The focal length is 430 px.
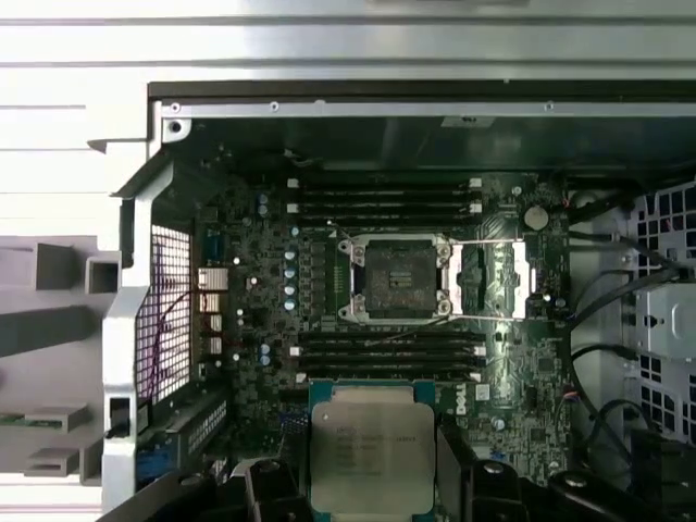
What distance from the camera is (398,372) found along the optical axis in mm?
356

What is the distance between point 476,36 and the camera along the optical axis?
38.5 centimetres

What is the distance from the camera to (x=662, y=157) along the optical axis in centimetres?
31.2

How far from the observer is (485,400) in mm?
359

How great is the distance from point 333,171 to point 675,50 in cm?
32.8

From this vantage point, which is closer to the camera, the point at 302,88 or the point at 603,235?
the point at 302,88

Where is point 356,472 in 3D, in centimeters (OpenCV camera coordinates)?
(0.4, 7.1, 14.8)

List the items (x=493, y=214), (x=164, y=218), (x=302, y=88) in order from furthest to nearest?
(x=493, y=214) → (x=164, y=218) → (x=302, y=88)

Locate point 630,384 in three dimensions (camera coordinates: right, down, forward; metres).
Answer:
(0.249, 0.104, 0.374)

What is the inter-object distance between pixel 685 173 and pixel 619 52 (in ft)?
0.43

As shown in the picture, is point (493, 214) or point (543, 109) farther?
point (493, 214)

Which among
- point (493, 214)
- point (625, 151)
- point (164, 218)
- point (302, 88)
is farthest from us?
point (493, 214)

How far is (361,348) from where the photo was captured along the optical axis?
358 mm

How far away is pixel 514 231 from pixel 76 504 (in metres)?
0.45

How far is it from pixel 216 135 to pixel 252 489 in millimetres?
221

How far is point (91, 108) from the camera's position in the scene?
0.709ft

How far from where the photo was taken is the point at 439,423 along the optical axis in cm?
14.9

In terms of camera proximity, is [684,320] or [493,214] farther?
[493,214]

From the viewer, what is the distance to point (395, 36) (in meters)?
0.39

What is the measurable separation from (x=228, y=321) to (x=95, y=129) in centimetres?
18.5

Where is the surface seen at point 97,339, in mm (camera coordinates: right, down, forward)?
(-218, 65, 376)

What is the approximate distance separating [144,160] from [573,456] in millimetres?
388

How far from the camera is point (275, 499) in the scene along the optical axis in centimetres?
9.3
